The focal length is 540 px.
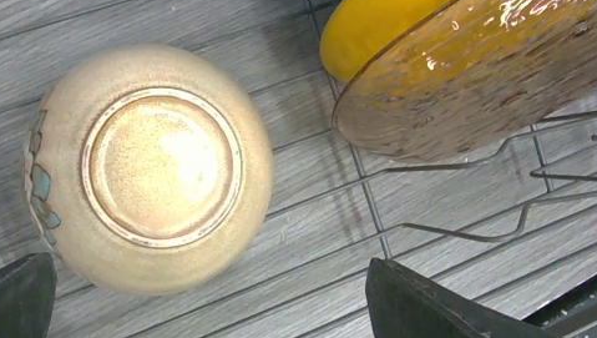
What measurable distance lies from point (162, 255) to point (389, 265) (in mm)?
90

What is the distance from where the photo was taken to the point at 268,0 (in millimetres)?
296

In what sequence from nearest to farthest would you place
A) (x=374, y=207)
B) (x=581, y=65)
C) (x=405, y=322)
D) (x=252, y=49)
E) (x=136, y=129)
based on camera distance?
1. (x=405, y=322)
2. (x=136, y=129)
3. (x=581, y=65)
4. (x=252, y=49)
5. (x=374, y=207)

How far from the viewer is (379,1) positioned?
212mm

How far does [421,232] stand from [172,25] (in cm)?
18.4

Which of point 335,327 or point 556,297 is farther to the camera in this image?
point 556,297

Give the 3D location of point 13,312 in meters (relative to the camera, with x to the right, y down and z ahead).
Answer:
(-0.063, 0.032, 0.110)

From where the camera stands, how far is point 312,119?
0.997 feet

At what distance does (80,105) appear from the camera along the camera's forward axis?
186mm

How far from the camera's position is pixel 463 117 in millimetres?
247

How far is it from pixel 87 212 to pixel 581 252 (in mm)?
315

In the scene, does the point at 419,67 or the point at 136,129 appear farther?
the point at 419,67

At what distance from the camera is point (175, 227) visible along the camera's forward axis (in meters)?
0.19

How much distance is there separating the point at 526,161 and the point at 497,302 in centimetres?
8.8

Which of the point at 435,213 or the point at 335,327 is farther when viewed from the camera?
the point at 435,213

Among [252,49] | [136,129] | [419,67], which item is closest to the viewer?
[136,129]

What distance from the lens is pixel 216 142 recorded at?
198 mm

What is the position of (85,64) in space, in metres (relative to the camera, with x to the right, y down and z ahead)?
(-0.080, -0.039, 0.195)

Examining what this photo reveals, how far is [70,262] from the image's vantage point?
0.20 m

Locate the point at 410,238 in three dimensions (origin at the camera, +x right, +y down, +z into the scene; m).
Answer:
(0.064, 0.041, 0.325)

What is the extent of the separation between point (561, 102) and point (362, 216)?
0.11 meters

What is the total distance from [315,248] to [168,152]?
135mm

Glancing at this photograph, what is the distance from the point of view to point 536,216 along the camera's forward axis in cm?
35.6
